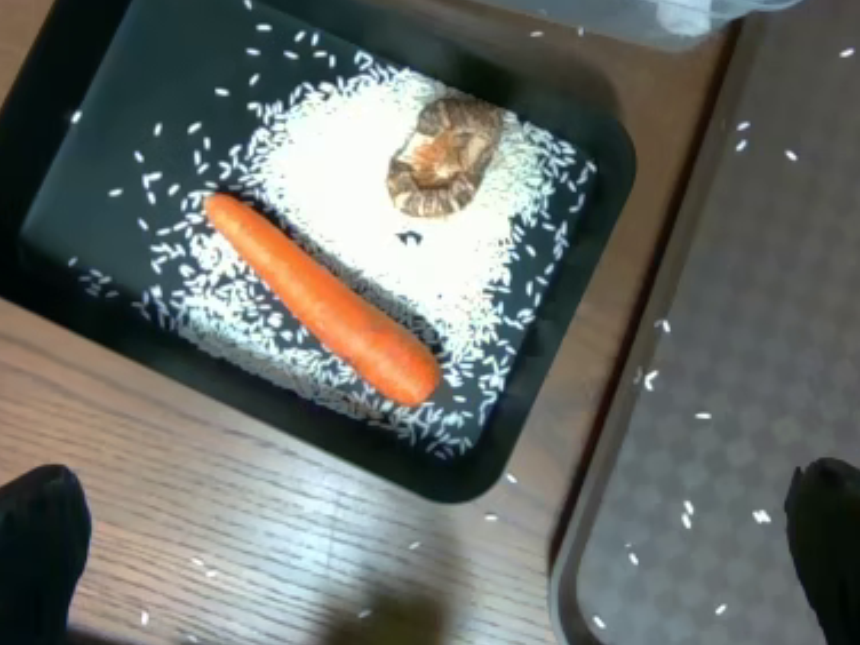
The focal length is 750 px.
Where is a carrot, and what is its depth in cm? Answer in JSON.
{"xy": [355, 330], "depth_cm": 33.8}
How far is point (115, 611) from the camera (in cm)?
35.6
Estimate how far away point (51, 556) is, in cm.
8.7
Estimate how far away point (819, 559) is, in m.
0.089
